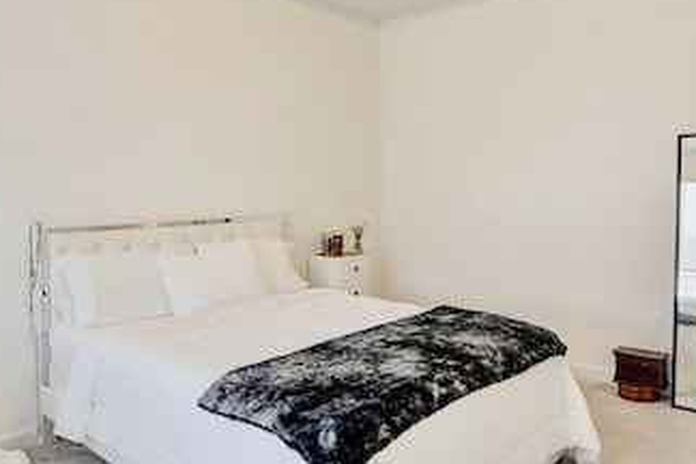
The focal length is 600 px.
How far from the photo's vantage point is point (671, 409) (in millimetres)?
3332

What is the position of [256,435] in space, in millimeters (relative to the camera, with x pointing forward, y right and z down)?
(1802, -260, 587)

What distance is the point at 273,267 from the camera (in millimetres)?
3637

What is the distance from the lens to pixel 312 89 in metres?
4.42

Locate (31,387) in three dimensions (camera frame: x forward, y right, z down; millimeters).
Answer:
(3164, -1585, 774)

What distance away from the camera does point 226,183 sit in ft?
12.9

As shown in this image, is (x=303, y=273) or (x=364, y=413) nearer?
(x=364, y=413)

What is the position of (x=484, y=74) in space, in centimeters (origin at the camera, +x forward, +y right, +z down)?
(424, 99, -115)

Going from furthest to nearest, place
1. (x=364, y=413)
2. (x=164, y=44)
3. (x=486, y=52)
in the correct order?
(x=486, y=52), (x=164, y=44), (x=364, y=413)

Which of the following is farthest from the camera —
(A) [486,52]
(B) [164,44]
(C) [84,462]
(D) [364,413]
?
(A) [486,52]

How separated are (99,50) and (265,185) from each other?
134 cm

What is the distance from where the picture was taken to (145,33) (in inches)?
136

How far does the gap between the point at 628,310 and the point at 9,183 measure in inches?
139

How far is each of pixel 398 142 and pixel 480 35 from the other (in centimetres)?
108

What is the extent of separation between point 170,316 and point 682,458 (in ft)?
8.29

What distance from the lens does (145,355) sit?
241cm

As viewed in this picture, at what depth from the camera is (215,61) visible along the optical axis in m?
3.82

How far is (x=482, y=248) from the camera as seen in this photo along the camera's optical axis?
4.37m

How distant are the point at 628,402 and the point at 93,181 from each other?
3247 mm

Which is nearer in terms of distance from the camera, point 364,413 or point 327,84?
point 364,413

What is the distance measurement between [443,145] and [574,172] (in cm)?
107

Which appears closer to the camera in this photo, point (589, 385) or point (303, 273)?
point (589, 385)

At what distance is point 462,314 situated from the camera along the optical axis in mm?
2854
